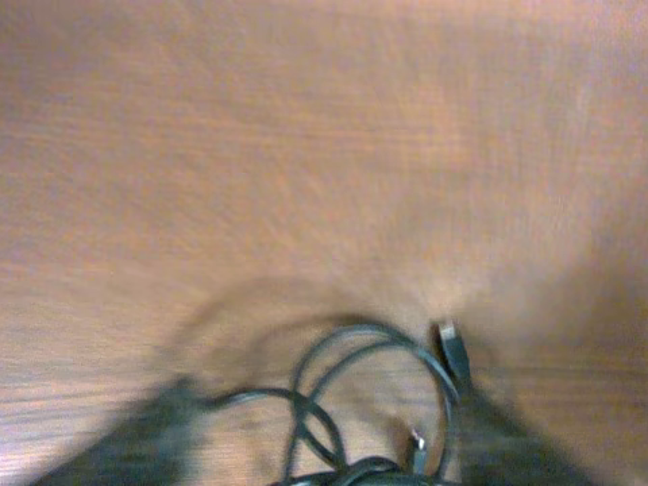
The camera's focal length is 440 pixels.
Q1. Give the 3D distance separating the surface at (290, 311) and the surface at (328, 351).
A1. About 35 millimetres, straight-line.

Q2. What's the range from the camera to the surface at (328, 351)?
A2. I'd say 277 millimetres.

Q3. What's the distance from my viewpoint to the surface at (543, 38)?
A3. Approximately 321 millimetres.

